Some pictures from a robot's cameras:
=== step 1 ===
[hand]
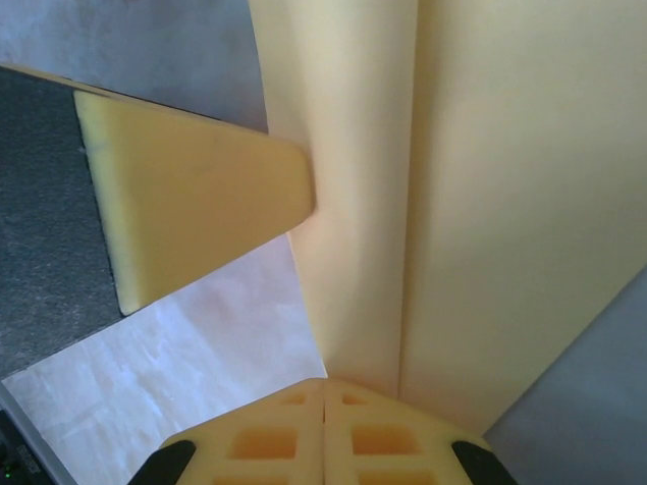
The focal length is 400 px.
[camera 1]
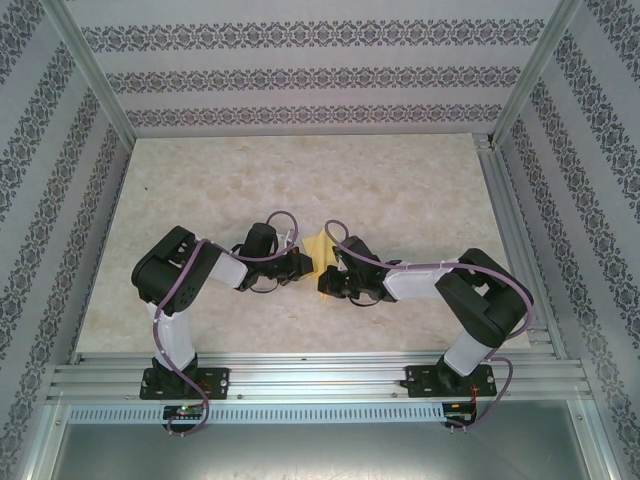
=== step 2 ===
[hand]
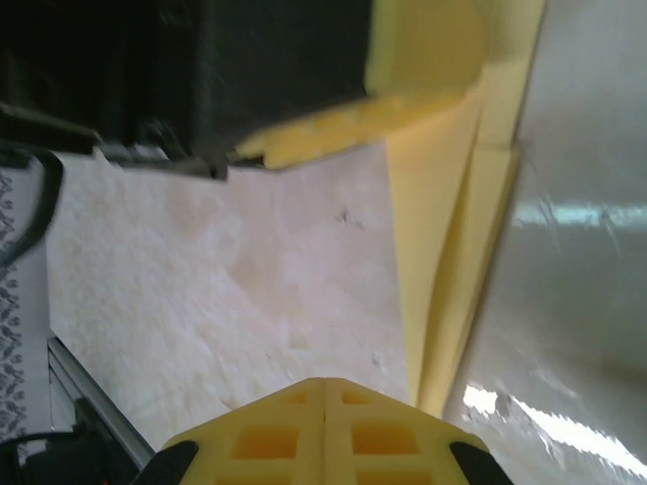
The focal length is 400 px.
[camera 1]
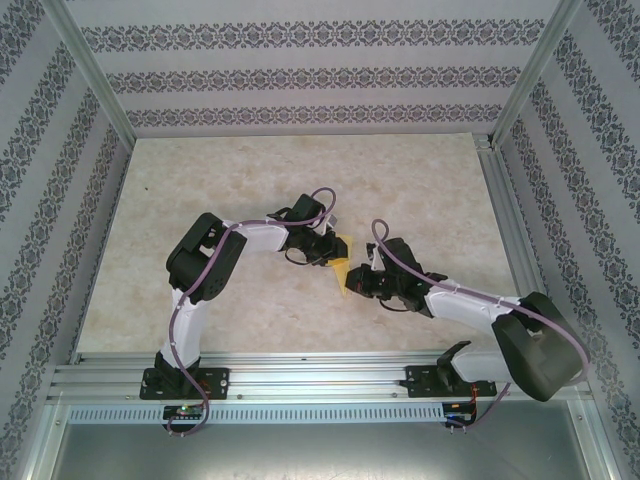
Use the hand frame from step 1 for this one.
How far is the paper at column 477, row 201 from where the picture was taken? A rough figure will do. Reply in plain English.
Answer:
Looking through the camera, the paper at column 477, row 201 is about 7 centimetres away.
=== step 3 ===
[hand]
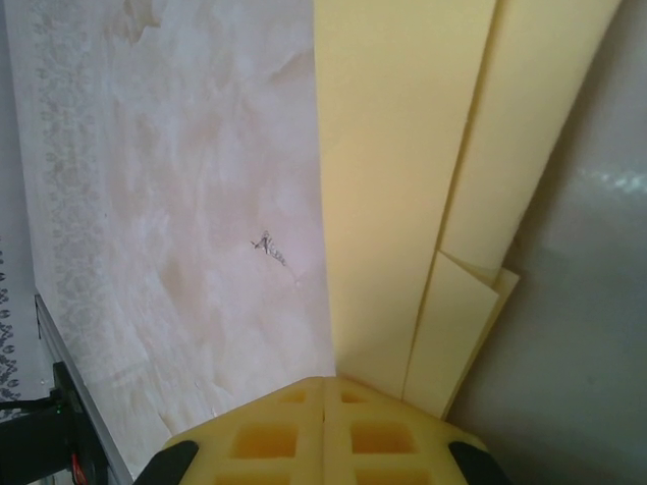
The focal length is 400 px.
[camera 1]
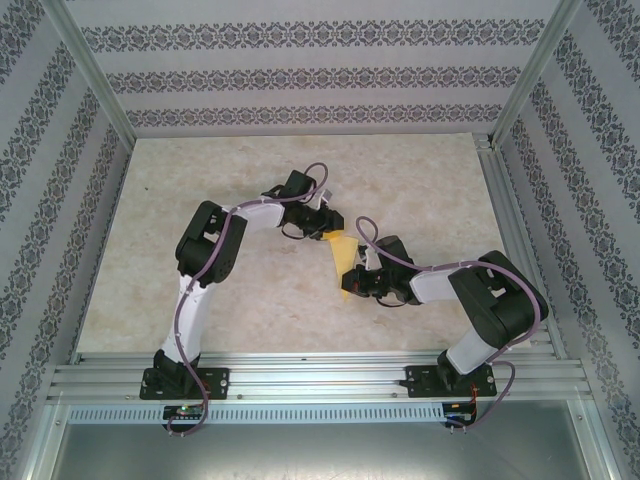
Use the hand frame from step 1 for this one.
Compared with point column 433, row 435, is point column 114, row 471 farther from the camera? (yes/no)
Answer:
Yes
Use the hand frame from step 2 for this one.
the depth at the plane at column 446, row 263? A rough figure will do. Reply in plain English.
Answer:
In camera coordinates, the plane at column 446, row 263 has a depth of 12 centimetres.
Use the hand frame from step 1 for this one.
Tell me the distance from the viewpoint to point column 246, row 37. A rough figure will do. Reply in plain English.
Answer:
The camera sees point column 246, row 37 at a depth of 10 centimetres.
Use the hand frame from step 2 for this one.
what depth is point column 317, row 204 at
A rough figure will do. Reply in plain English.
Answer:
Point column 317, row 204 has a depth from the camera of 17 centimetres.
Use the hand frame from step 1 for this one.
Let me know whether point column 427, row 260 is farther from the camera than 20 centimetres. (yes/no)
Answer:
No
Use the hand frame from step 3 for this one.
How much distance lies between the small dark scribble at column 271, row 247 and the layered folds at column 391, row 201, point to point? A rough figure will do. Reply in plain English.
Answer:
The small dark scribble at column 271, row 247 and the layered folds at column 391, row 201 sit about 5 centimetres from each other.
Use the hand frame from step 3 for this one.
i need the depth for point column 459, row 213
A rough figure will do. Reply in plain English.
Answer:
The estimated depth of point column 459, row 213 from the camera is 6 centimetres.
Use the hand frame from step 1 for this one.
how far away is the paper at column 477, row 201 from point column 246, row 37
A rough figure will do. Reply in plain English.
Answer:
The 3D distance between point column 246, row 37 and the paper at column 477, row 201 comes to 7 centimetres.
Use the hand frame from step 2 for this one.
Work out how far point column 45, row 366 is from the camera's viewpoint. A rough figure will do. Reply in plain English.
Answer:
The distance between the camera and point column 45, row 366 comes out to 62 centimetres.
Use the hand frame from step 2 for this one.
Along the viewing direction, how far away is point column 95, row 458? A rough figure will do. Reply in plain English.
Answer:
In camera coordinates, point column 95, row 458 has a depth of 39 centimetres.
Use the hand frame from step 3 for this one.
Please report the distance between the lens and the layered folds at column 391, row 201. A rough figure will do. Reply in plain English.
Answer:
The layered folds at column 391, row 201 are at a depth of 7 centimetres.
